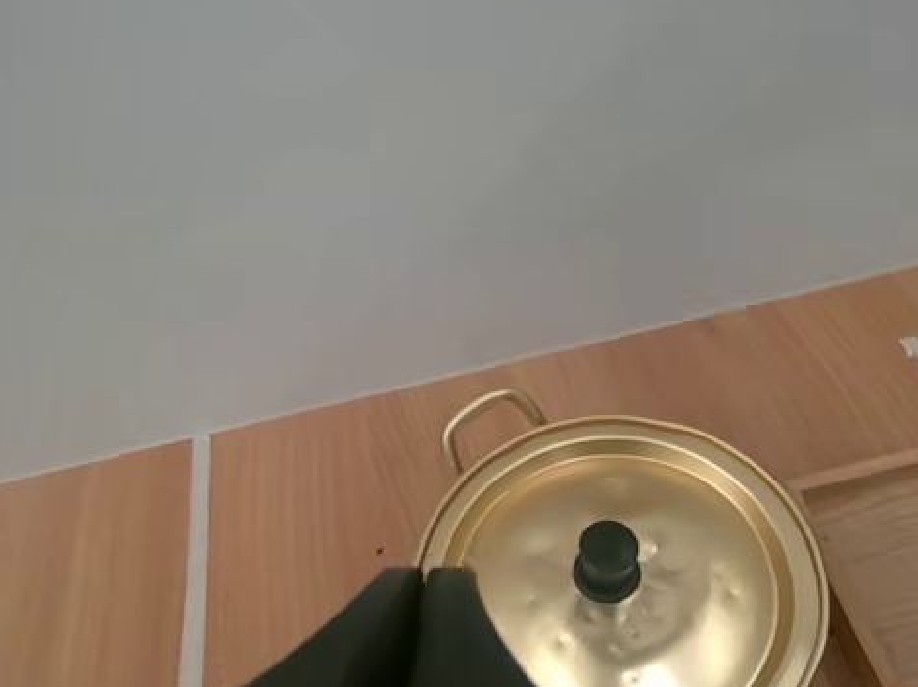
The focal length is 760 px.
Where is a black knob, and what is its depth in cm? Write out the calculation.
Position in the image: (605, 572)
Edges: (576, 561), (637, 561)
Span in the image = 637 - 576 = 61 px
Real span ≈ 2.3 cm
Distance = focal length · real span / span in the image = 760 · 2.3 / 61 = 28.7 cm
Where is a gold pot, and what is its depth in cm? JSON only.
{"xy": [666, 625], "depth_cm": 30.0}
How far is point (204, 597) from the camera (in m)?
0.42
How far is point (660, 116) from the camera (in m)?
0.39
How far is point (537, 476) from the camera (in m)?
0.36
